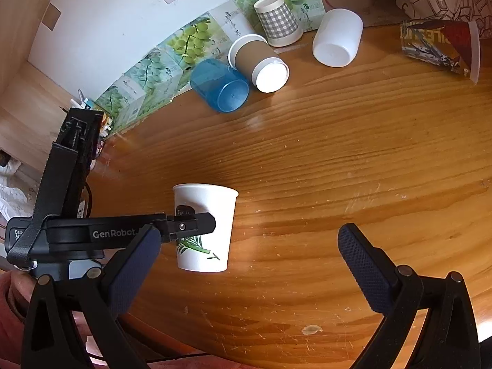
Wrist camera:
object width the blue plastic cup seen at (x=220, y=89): 6.5 cm.
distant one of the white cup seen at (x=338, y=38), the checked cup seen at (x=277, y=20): The checked cup.
